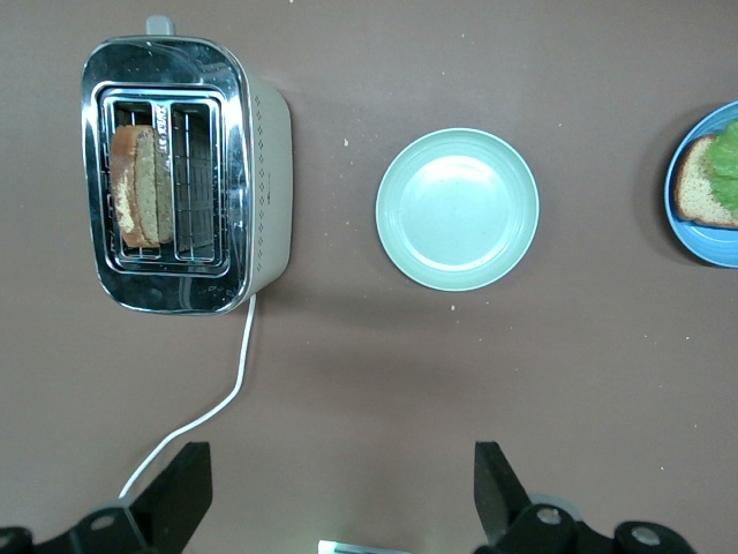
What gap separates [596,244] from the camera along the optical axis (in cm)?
57.0

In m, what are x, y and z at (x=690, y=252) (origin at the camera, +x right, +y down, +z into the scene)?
(0.406, -0.038, 0.566)

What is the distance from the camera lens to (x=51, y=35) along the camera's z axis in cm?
55.4

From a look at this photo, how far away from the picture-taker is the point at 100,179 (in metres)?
0.40

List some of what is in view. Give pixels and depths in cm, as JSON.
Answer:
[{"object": "toaster", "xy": [271, 174], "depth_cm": 46.6}]

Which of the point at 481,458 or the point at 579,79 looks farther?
the point at 579,79

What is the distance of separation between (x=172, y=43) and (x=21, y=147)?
0.36 m

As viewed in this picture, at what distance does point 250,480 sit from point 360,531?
0.18 meters

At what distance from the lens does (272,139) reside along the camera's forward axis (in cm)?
46.8

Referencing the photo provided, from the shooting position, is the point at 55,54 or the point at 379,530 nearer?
the point at 55,54

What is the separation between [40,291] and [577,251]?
0.73 meters

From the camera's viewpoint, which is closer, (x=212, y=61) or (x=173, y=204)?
(x=212, y=61)

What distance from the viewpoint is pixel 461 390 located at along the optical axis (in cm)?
61.9

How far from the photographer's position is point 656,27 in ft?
1.70

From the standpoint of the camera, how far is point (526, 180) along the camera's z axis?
21.30 inches

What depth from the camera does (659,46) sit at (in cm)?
52.2

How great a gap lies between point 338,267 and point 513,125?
28.3 cm

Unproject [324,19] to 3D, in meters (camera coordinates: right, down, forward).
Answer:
(-0.058, -0.316, 0.534)
